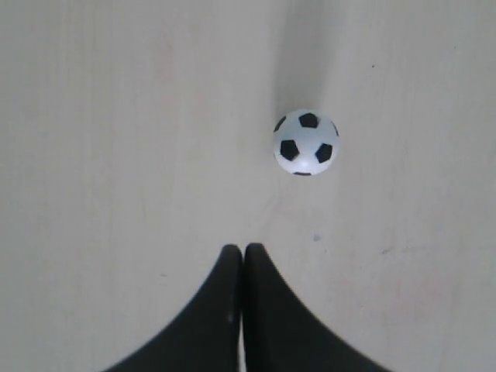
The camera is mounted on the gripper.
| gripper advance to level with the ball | 82 mm |
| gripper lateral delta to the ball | 31 mm to the right |
